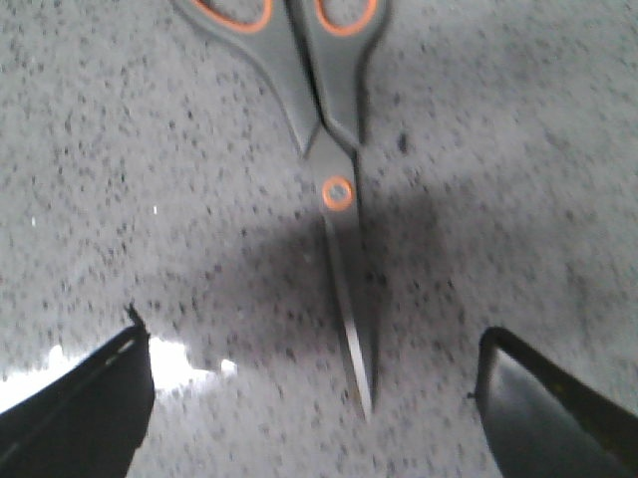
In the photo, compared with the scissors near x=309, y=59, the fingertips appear lower.
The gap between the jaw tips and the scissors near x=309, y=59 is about 111 millimetres.
